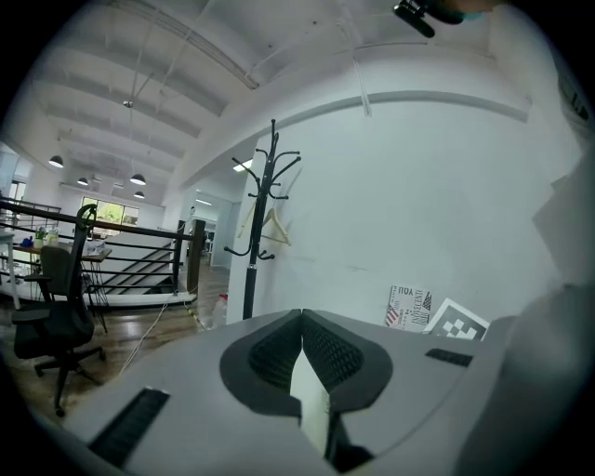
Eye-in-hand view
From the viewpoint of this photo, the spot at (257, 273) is 967 millimetres away.
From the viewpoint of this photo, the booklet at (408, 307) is 438 millimetres away.
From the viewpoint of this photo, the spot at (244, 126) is 1457 millimetres away.
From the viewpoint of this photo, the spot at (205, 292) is 2303 millimetres away.
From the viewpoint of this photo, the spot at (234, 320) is 1061 millimetres away.
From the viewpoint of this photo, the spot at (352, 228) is 670 millimetres away.
